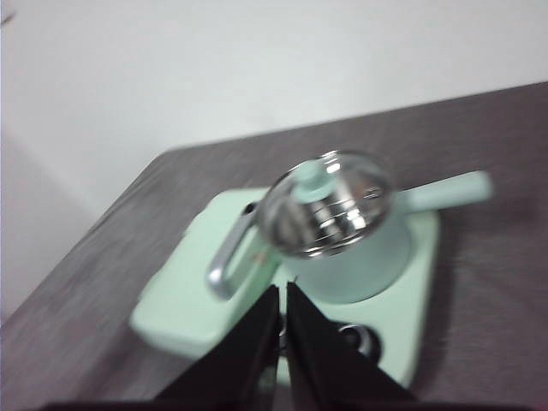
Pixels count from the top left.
How much space is there between your fingertips and the chrome handle located at [217, 280]? Use a full sentence.
The gap from the gripper tips to the chrome handle located at [217, 280] is around 32.6 cm.

